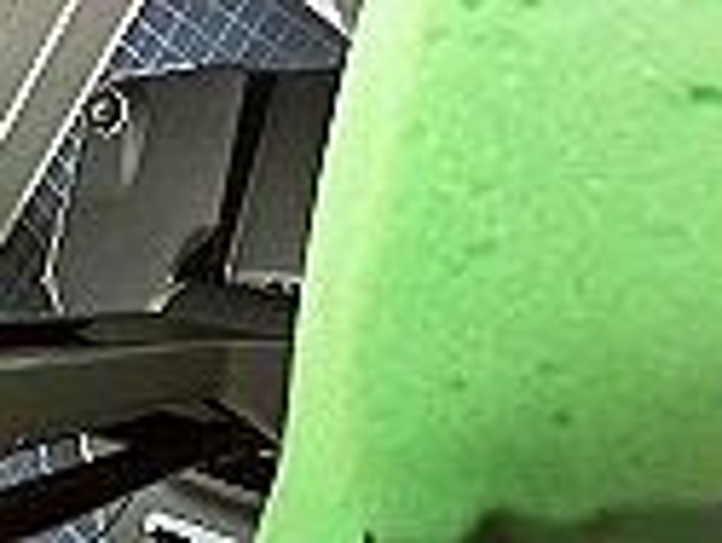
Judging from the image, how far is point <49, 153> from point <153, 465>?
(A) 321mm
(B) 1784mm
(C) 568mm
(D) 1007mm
D
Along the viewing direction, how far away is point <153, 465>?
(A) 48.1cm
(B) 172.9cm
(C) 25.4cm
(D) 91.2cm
C
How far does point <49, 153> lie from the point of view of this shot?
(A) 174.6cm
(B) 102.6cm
B
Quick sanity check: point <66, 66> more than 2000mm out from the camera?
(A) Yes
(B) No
B
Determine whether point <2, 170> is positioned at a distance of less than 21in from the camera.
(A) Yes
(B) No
B
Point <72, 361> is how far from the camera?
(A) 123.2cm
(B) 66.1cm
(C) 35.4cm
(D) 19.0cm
D
